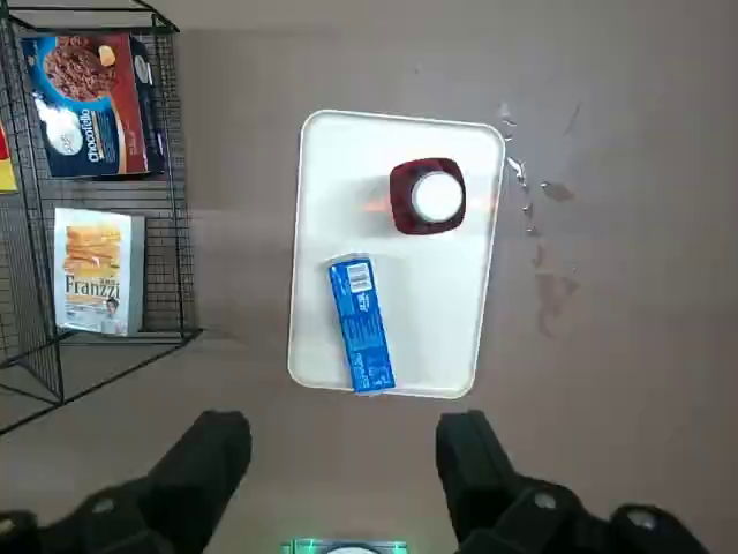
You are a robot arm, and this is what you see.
[INFO] the spot at pixel 477,75 depth from viewpoint (cm): 56.7
[INFO] distance camera to the Franzzi box at 95,271 (cm): 56.5
[INFO] the dark blue chocolate cookie box at 95,104 range from camera (cm): 51.0
